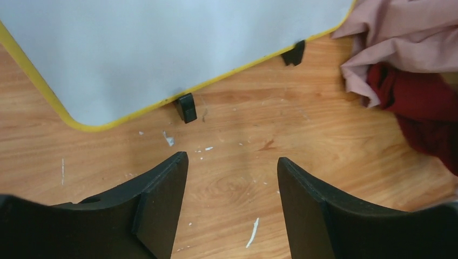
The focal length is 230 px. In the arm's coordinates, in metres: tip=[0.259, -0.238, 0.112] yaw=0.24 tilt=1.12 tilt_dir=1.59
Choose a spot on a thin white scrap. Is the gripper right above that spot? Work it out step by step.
Thin white scrap: pixel (256, 222)
Where the gripper would land: (193, 166)
Error right in the image ≈ 0.076 m
Error up in the image ≈ -0.059 m
Image right, in the arm's axes = (cos(yaw), sin(yaw)) = (cos(0.24), sin(0.24)) = (0.971, 0.238)
Image up, in the arm's axes = (-sin(yaw), cos(yaw)) = (-0.238, 0.971)
Move = error right × image right + error up × image up = 0.076 × (0.971, 0.238) + (-0.059) × (-0.238, 0.971) = (0.088, -0.039) m
Goal = tip + move = (0.259, -0.238) + (0.088, -0.039) = (0.347, -0.277) m
Distance to move = √(0.088² + (-0.039)²) = 0.096 m
Lined up (within 0.02 m)? 0.096 ≥ 0.02, so no
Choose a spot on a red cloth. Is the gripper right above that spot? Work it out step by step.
Red cloth: pixel (415, 94)
Where the gripper would land: (193, 166)
Error right in the image ≈ 0.328 m
Error up in the image ≈ 0.119 m
Image right, in the arm's axes = (cos(yaw), sin(yaw)) = (cos(0.24), sin(0.24)) = (0.971, 0.238)
Image up, in the arm's axes = (-sin(yaw), cos(yaw)) = (-0.238, 0.971)
Move = error right × image right + error up × image up = 0.328 × (0.971, 0.238) + 0.119 × (-0.238, 0.971) = (0.290, 0.194) m
Goal = tip + move = (0.259, -0.238) + (0.290, 0.194) = (0.549, -0.044) m
Distance to move = √(0.290² + 0.194²) = 0.349 m
Lined up (within 0.02 m)? 0.349 ≥ 0.02, so no
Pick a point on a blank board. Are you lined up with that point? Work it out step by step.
Blank board: pixel (112, 56)
Where the gripper would land: (193, 166)
Error right in the image ≈ -0.077 m
Error up in the image ≈ 0.067 m
Image right, in the arm's axes = (cos(yaw), sin(yaw)) = (cos(0.24), sin(0.24)) = (0.971, 0.238)
Image up, in the arm's axes = (-sin(yaw), cos(yaw)) = (-0.238, 0.971)
Move = error right × image right + error up × image up = -0.077 × (0.971, 0.238) + 0.067 × (-0.238, 0.971) = (-0.091, 0.047) m
Goal = tip + move = (0.259, -0.238) + (-0.091, 0.047) = (0.168, -0.191) m
Distance to move = √((-0.091)² + 0.047²) = 0.102 m
Lined up (within 0.02 m)? 0.102 ≥ 0.02, so no
